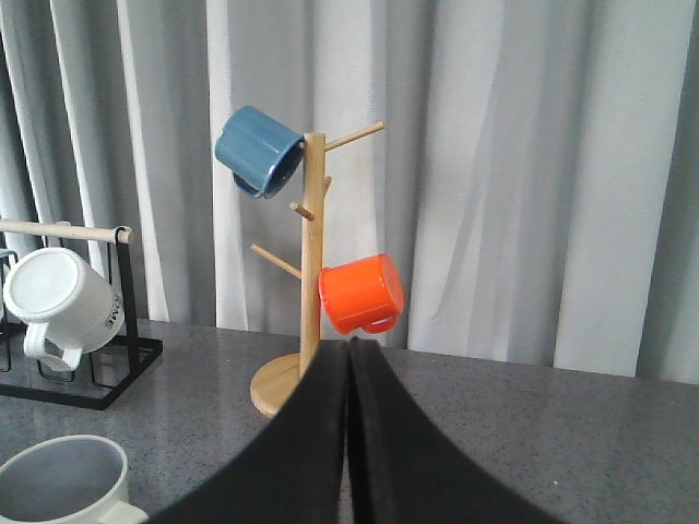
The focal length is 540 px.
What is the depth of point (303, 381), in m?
0.093
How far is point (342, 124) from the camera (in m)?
0.651
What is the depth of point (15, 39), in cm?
66.8
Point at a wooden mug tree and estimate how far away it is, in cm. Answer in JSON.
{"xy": [277, 377], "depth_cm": 62.0}
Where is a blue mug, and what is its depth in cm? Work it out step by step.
Position in the image: (263, 152)
Edge pixels: (222, 133), (291, 174)
Size in pixels = sqrt((291 - 222)**2 + (174 - 133)**2) = 80 px
Real size ~ 7.9 cm
Depth = focal length * real size / size in pixels = 540 * 7.9 / 80 = 53.3 cm
